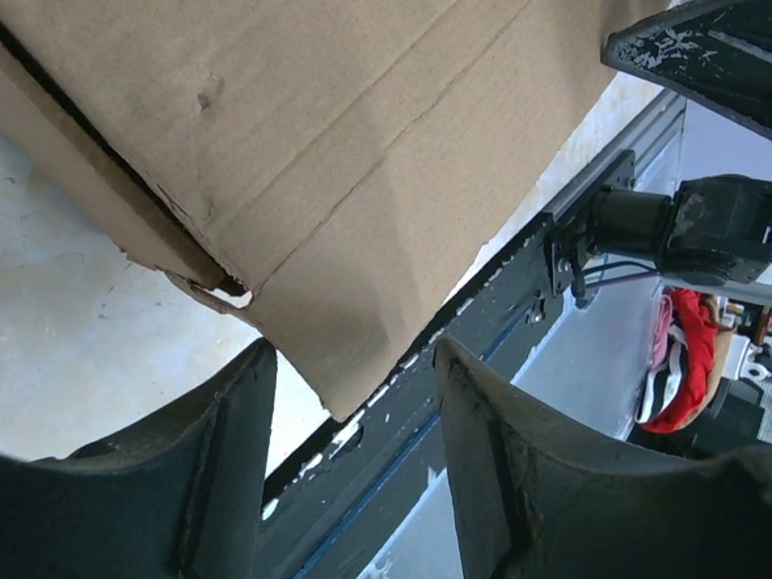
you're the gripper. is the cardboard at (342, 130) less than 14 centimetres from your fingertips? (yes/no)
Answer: Yes
